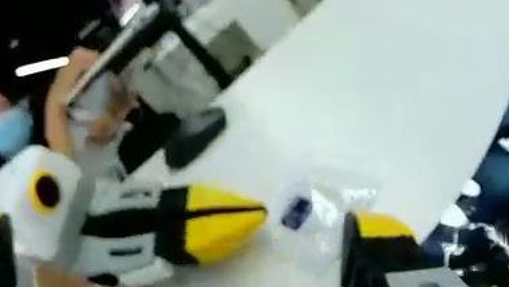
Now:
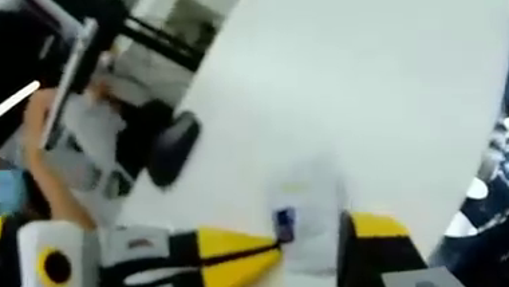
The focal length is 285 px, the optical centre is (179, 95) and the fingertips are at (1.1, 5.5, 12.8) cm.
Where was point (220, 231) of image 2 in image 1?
[213, 190]
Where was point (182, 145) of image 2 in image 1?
[205, 136]
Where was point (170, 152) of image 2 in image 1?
[191, 140]
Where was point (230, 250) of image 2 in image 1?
[217, 205]
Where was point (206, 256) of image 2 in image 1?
[193, 208]
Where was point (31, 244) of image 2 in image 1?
[30, 161]
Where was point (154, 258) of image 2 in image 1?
[142, 209]
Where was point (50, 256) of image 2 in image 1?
[44, 178]
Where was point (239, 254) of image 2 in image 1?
[224, 209]
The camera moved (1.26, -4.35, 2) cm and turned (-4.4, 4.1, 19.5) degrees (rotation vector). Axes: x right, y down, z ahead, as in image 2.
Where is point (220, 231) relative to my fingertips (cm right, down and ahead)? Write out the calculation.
Match in image 1: (213, 190)
Lens distortion: too large to triangulate
Estimated depth ≈ 16.6 cm
Right of the camera ≈ 2.6 cm
Down from the camera ≈ 8.6 cm
Offset = (right, down, depth) - fingertips = (2.6, 8.6, 16.6) - (1.1, 5.5, 12.8) = (1.5, 3.1, 3.8) cm
Would closing now pinch that exact spot? no
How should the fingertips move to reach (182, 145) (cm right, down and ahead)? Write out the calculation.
Match in image 1: (205, 136)
Lens distortion: small
Corrected for the turn = (205, 136) rotated by (4.4, -4.1, -19.5) degrees = (193, 107)
Disparity in y = 107 - 145 = -38 px
Pixels from centre = 107 - 95 = 12 px
Depth = (focal length × move down - pixels from centre × move ahead) / disparity = (285 × (-4.35) - 12 × 2) / (-38) = (-1239.75 - 24) / (-38) = -1263.75 / (-38) = 33.3 cm
Right of the camera = (x - centre x) × depth / focal length = (182 - 179) × 33.3 / 285 = 0.4 cm
Down from the camera = (y - centre y) × depth / focal length = (145 - 95) × 33.3 / 285 = 5.8 cm
Offset = (right, down, depth) - fingertips = (0.4, 5.8, 33.3) - (1.1, 5.5, 12.8) = (-0.7, 0.3, 20.5) cm
Would closing now pinch that exact spot? no
